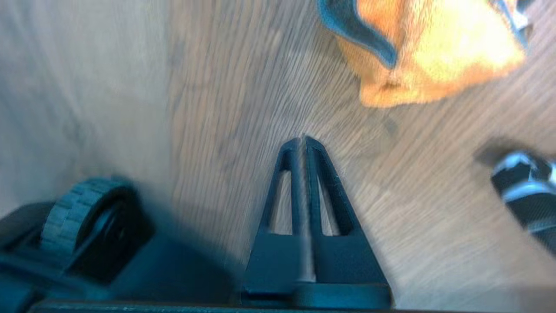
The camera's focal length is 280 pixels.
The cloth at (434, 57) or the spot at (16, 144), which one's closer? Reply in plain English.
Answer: Of the two, the spot at (16, 144) and the cloth at (434, 57), the one nearest the camera is the cloth at (434, 57).
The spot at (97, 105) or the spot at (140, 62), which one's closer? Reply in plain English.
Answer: Of the two, the spot at (140, 62) and the spot at (97, 105), the one nearest the camera is the spot at (140, 62).
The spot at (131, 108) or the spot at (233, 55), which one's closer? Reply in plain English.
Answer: Of the two, the spot at (233, 55) and the spot at (131, 108), the one nearest the camera is the spot at (233, 55).
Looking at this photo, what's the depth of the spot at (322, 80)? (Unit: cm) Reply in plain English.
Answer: From where the picture was taken, the spot at (322, 80) is about 26.9 cm away.
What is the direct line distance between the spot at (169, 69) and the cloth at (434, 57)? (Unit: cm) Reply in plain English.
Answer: A string stretched from the spot at (169, 69) to the cloth at (434, 57) would measure 26.0 cm.
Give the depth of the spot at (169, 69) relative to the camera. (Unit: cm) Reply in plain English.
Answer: In this image, the depth of the spot at (169, 69) is roughly 30.9 cm.
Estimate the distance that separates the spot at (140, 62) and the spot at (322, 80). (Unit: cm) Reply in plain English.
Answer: From the spot at (140, 62) to the spot at (322, 80) it is 20.5 cm.
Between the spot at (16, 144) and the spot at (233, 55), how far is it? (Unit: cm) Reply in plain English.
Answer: Between the spot at (233, 55) and the spot at (16, 144), the distance is 46.7 cm.
